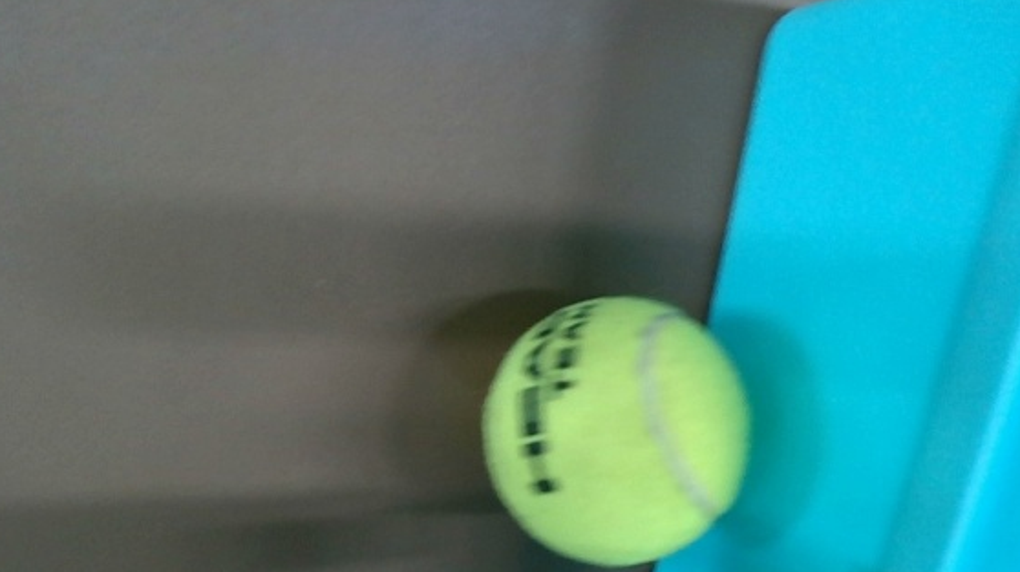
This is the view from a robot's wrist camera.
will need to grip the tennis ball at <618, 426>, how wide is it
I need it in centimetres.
6.4 centimetres
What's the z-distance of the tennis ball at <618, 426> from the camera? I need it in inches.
6.2 inches
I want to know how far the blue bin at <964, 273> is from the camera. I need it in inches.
5.7 inches
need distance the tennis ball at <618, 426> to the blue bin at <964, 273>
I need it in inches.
3.1 inches
